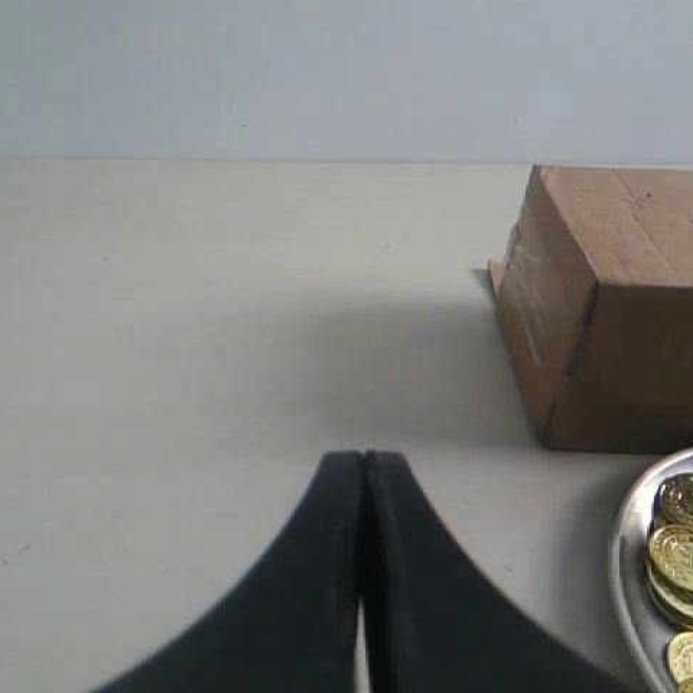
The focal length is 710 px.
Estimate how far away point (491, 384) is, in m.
0.417
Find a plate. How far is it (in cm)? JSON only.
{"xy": [646, 628], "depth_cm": 29.1}
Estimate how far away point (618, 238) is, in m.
0.349
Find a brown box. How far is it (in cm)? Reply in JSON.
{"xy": [661, 295], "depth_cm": 31.8}
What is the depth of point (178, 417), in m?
0.382
